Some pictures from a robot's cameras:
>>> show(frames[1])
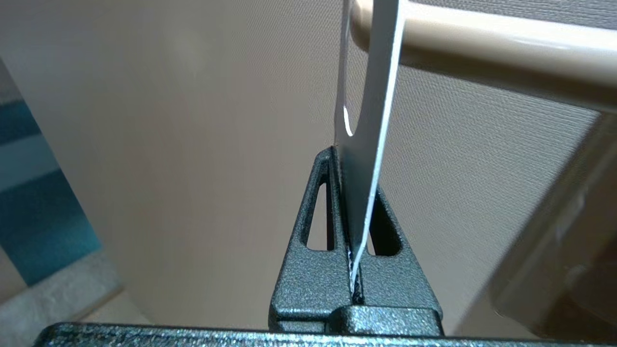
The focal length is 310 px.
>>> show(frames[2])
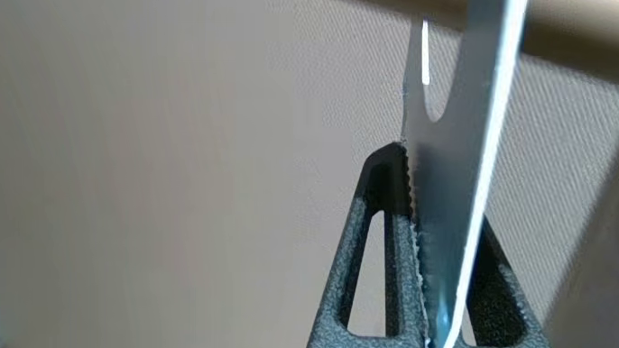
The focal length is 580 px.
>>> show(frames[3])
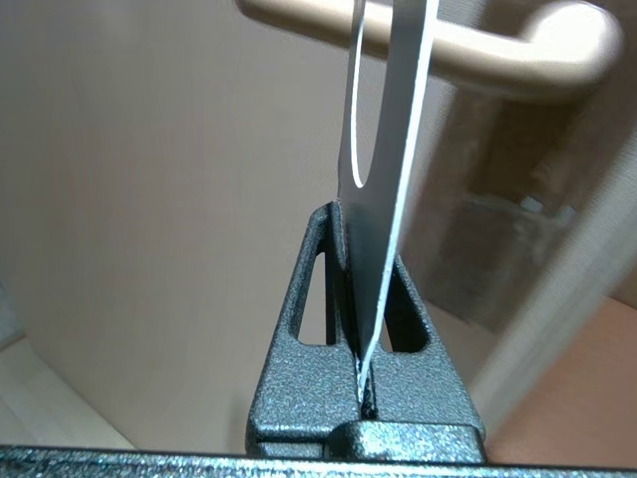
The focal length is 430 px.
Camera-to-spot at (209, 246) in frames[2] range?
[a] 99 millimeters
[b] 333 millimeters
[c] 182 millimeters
b

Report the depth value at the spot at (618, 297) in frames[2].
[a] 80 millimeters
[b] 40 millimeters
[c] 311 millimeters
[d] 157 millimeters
d

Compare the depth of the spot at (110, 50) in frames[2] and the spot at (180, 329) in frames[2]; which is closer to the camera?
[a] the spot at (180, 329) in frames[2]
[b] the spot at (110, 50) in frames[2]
b

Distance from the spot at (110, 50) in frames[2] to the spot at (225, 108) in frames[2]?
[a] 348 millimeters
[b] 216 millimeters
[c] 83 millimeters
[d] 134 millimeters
c

